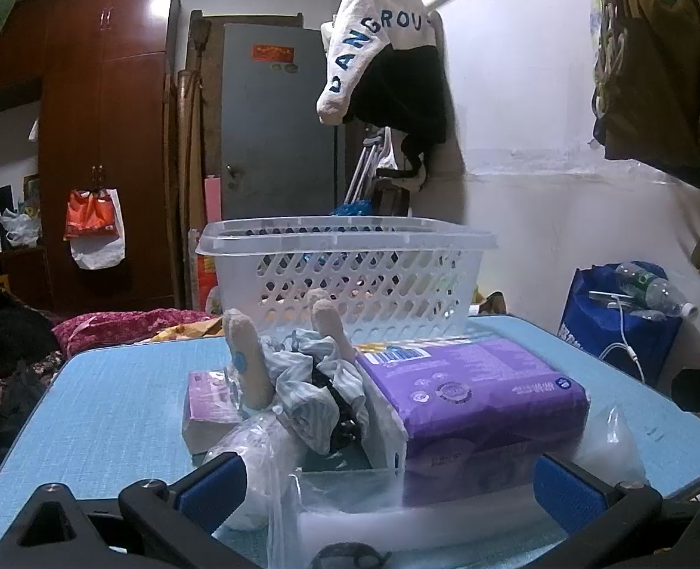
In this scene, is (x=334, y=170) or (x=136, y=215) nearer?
(x=136, y=215)

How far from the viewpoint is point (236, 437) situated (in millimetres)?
234

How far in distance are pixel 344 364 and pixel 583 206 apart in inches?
35.63

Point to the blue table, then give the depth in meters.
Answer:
(108, 398), 0.351 meters

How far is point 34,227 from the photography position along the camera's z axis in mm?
2170

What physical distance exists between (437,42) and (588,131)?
859mm

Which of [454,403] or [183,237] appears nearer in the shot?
[454,403]

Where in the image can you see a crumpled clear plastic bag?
(607,447)

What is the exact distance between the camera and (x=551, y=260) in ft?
3.508

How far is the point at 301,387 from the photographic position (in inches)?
9.62

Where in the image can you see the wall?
[499, 81]

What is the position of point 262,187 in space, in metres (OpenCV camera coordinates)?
(-0.561, -0.630, 2.774)

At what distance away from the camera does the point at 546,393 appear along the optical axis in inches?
9.06

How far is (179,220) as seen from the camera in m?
2.585

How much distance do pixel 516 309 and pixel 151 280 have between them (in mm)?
1984

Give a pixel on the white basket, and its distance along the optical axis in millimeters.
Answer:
(347, 283), 401 millimeters

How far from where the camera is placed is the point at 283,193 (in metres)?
2.829

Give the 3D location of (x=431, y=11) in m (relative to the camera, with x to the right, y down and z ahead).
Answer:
(0.292, -1.120, 1.524)

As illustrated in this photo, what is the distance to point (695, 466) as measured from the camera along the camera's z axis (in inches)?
9.65

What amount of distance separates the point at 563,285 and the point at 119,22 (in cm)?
260.0

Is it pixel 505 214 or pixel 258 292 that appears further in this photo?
pixel 505 214
